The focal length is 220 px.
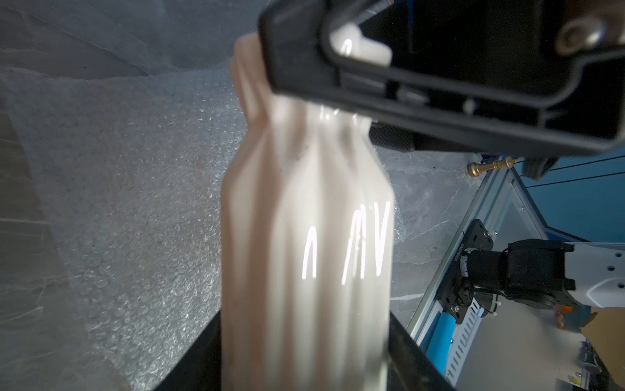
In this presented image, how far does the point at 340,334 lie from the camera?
6.5 cm

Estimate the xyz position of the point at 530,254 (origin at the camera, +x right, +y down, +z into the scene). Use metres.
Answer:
(0.338, 0.086, 0.351)

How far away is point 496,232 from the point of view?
49.7 cm

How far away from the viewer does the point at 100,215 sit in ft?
0.665

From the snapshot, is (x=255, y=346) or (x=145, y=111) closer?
(x=255, y=346)

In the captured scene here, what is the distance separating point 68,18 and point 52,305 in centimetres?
25.8

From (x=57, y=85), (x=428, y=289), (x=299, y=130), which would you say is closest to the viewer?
(x=299, y=130)

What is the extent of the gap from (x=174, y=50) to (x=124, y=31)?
48mm

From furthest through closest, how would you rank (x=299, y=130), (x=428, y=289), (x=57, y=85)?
(x=428, y=289) > (x=57, y=85) > (x=299, y=130)

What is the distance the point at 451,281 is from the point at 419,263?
8.3 centimetres

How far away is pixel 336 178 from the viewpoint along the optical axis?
6.1 centimetres

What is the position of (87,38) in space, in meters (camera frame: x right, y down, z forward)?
(-0.232, -0.151, 0.217)

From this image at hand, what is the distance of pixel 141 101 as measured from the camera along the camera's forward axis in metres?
0.230

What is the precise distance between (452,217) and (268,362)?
0.469 m

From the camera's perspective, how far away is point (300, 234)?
2.35 inches

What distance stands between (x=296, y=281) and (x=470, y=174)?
0.550m

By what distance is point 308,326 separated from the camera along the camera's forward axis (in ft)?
0.205

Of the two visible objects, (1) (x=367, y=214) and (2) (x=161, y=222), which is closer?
(1) (x=367, y=214)

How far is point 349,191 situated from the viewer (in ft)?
0.200

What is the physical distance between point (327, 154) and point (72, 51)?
311mm

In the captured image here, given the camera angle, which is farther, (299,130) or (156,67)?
(156,67)

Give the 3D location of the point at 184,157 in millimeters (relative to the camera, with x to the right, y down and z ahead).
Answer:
(-143, -40, 241)

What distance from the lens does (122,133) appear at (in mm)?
219
